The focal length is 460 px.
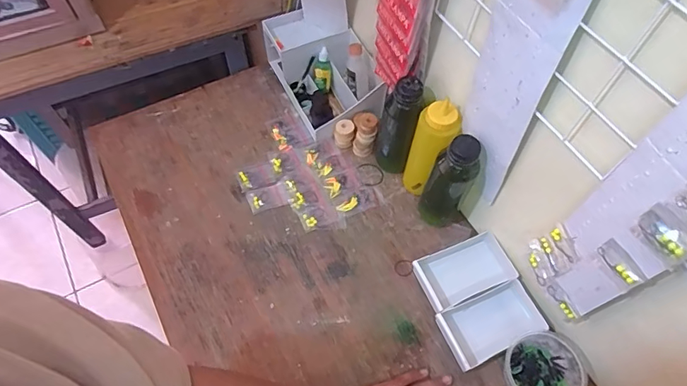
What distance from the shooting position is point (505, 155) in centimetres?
59.1

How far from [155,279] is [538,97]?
591 millimetres

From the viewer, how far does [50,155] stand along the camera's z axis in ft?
5.00

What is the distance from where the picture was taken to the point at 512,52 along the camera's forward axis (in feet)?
1.61

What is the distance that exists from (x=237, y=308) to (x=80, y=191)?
1159mm

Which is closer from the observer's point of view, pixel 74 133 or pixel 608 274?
pixel 608 274

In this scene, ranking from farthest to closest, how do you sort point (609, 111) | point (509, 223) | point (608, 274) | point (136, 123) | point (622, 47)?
point (136, 123) → point (509, 223) → point (608, 274) → point (609, 111) → point (622, 47)

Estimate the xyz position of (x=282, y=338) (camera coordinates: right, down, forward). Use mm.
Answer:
(-88, 210, 659)

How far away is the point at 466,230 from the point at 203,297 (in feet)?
1.40

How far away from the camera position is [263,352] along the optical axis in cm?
64.8

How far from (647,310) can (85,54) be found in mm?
941

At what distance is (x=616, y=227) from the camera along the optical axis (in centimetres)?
45.3

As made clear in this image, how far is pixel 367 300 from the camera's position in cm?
69.0

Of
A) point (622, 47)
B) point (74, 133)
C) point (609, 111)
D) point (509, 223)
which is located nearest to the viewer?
point (622, 47)

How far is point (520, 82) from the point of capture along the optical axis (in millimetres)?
497

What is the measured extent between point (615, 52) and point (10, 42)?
2.893ft

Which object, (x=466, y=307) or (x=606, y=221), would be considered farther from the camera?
(x=466, y=307)

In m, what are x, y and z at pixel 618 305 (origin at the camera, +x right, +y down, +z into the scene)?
(0.322, 0.132, 0.534)

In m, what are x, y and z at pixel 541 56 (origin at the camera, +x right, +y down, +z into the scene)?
(0.199, -0.136, 0.457)

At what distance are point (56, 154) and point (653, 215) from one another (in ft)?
5.27

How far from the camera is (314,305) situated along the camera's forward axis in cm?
68.4

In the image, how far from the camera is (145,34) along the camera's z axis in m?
0.84

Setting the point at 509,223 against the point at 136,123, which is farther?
the point at 136,123
